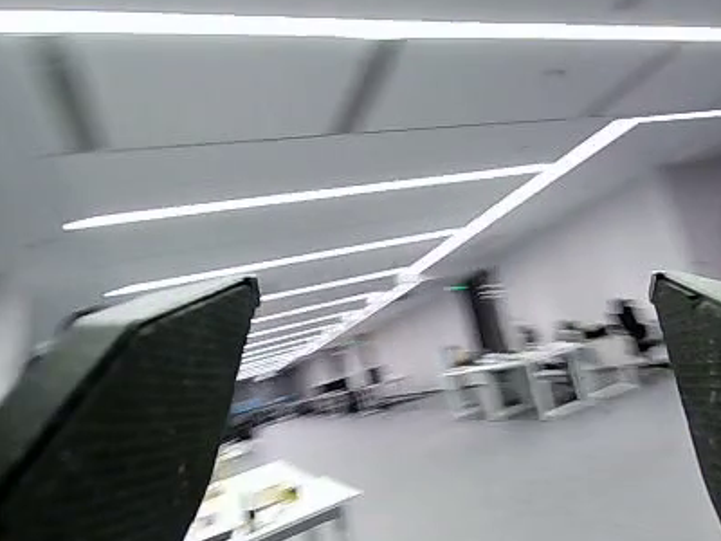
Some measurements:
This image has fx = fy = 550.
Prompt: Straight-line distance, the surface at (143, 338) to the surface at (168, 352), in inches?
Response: 0.2 in

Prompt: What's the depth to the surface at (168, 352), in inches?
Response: 3.0 in

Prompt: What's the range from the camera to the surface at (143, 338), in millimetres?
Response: 72 mm

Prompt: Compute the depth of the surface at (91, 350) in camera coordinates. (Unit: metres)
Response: 0.070 m

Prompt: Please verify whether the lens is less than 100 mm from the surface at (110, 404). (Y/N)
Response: Y

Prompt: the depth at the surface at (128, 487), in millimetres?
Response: 71 mm

